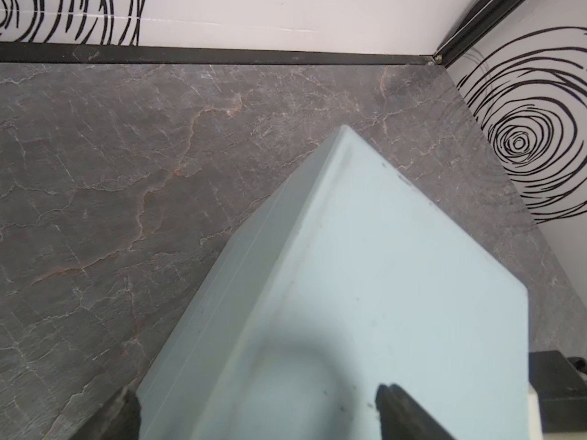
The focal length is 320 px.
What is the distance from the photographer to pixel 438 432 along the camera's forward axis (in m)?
0.08

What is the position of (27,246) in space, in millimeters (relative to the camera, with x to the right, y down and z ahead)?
(-186, 17, 201)

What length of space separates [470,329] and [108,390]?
21.6 cm

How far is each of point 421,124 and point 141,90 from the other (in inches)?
16.74

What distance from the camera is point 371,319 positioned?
12.0cm

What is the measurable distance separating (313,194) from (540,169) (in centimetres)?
68.0

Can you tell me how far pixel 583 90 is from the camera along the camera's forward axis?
57.8cm

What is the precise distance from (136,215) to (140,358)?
0.341 ft

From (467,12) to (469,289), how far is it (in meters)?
0.69

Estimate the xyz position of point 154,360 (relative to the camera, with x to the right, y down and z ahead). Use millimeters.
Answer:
(-95, 89, 205)

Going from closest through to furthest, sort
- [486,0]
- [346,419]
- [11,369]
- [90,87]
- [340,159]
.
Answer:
[346,419] → [340,159] → [11,369] → [90,87] → [486,0]

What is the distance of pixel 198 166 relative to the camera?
0.966 ft

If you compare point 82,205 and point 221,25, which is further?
point 221,25

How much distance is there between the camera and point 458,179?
0.53 metres

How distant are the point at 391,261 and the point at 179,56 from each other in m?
0.32

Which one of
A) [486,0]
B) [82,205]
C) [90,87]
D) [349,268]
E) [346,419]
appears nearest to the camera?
[346,419]

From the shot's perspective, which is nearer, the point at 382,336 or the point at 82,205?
the point at 382,336

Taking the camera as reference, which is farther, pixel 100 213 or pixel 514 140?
pixel 514 140

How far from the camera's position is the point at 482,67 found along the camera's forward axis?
67.1 centimetres

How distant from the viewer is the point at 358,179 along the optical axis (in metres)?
0.15

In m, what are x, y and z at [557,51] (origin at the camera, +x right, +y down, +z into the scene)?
(0.441, -0.267, 0.590)

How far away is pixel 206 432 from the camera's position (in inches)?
3.26

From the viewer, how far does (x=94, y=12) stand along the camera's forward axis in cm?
28.5
